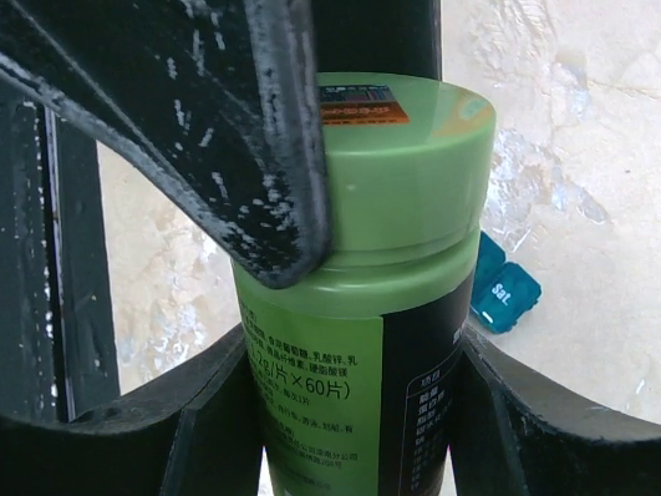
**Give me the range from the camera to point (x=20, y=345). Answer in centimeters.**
around 34 centimeters

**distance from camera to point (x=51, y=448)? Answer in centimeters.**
around 4 centimeters

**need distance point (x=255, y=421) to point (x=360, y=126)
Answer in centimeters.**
around 8 centimeters

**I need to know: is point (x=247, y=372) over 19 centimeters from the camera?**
nope

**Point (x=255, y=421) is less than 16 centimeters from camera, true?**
yep

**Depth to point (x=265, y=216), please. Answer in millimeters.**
around 65 millimeters

